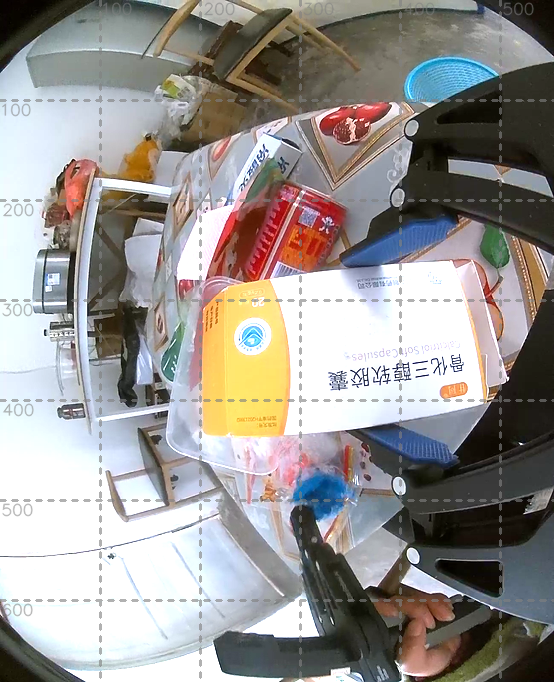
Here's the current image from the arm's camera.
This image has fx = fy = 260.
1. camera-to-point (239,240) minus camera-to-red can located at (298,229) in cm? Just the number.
3.4
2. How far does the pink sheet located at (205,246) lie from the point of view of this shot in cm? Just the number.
26.2
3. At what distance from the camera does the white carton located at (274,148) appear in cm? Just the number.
21.5
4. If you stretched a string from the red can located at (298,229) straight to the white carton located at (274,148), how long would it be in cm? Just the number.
12.3
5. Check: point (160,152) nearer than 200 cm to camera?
yes
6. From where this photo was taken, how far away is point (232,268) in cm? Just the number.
21.7
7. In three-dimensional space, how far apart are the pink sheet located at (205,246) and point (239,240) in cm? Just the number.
6.8
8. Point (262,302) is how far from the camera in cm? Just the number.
11.5
